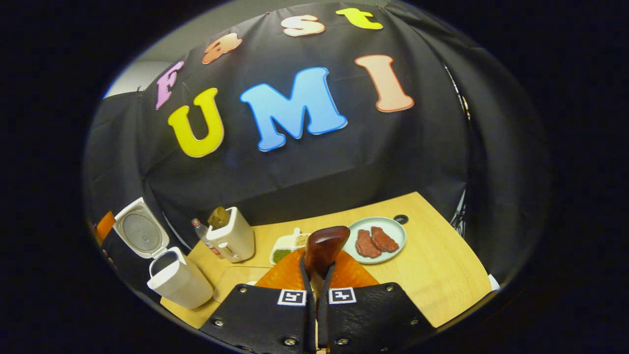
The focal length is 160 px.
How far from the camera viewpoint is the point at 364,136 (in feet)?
1.741

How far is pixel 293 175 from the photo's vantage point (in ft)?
1.967

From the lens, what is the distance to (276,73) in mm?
448

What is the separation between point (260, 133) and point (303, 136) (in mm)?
164

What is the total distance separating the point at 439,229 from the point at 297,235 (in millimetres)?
503

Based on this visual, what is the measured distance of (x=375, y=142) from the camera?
21.04 inches

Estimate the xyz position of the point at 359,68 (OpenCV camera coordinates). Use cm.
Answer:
(16.6, -47.5, 42.8)

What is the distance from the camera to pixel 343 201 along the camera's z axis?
63.0 centimetres

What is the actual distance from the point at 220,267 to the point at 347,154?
0.723 meters

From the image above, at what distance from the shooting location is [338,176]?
592 mm

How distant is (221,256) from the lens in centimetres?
50.6

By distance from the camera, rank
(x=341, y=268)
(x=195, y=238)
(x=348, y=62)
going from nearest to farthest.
(x=341, y=268)
(x=348, y=62)
(x=195, y=238)

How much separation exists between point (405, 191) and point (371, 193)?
0.514 ft

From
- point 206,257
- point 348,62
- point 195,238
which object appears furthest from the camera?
point 195,238

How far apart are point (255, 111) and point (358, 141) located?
1.320 feet

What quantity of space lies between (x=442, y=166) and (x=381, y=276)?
0.565 m

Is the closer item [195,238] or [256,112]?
[256,112]

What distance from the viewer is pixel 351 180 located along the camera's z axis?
595 millimetres

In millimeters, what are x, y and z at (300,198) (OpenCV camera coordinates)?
(-63, 83, 635)

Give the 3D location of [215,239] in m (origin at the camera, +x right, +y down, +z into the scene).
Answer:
(-0.335, 0.225, 0.420)

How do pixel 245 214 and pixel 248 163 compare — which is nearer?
pixel 248 163

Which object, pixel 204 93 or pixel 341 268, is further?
pixel 204 93

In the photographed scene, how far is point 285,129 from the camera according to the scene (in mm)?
533
